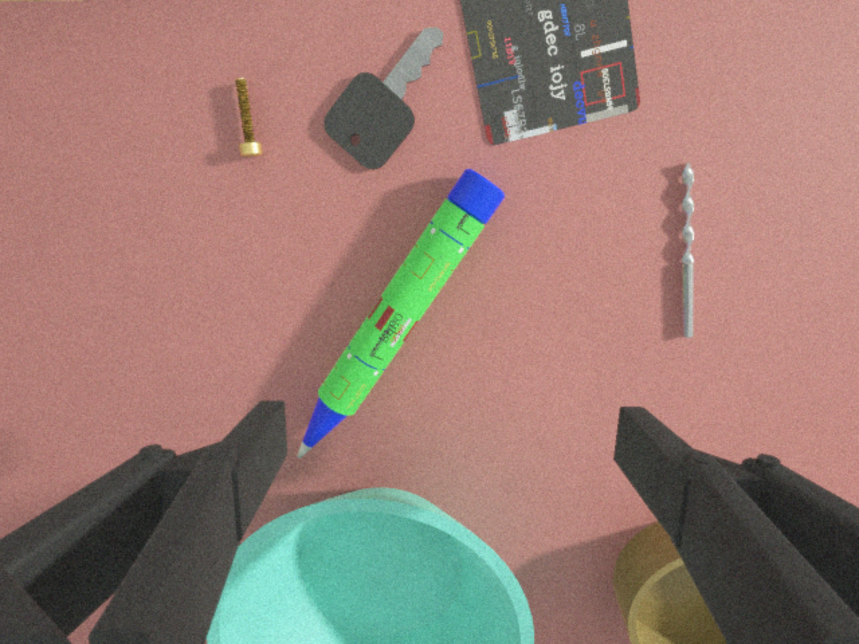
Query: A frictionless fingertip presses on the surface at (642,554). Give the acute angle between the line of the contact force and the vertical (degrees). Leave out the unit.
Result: 86
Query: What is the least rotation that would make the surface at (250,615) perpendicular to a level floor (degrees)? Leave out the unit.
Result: 28
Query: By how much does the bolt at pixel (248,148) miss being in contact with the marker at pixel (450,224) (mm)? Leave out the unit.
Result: 63
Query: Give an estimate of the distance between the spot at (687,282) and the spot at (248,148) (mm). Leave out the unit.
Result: 165
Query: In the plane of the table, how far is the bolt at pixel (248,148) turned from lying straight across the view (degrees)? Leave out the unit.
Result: 86
